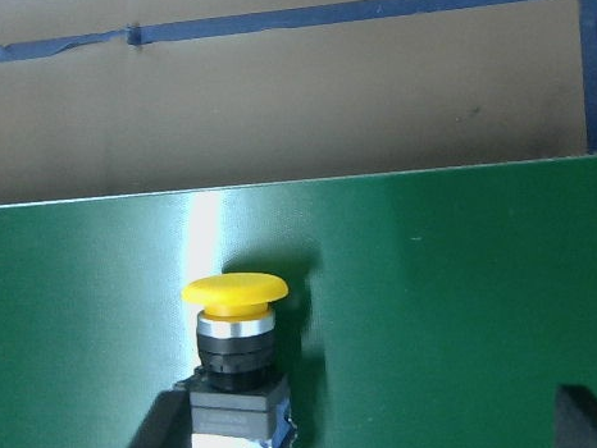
TCP delta to the yellow-capped push button at (238, 296): 44 mm left; 10 mm up; 64 mm forward
